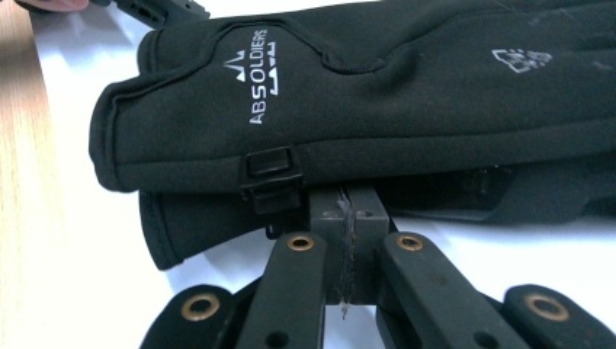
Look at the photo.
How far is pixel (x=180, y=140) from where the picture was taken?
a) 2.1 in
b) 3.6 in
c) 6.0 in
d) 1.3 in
b) 3.6 in
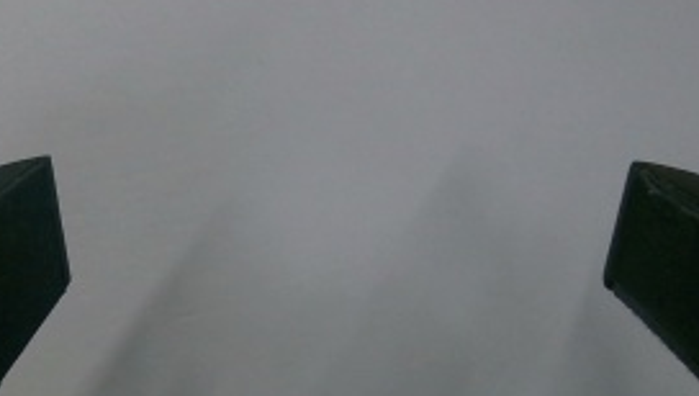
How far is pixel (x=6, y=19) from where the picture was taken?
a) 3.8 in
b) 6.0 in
b) 6.0 in
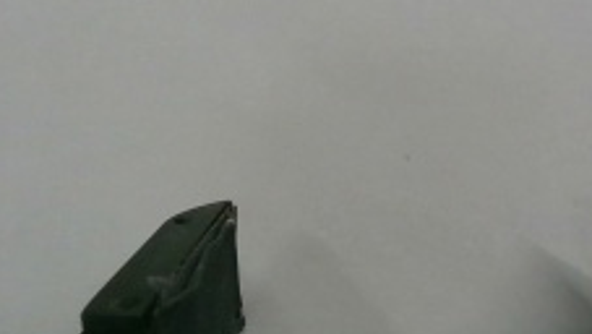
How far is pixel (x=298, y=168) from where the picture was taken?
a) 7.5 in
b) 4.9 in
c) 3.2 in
b) 4.9 in
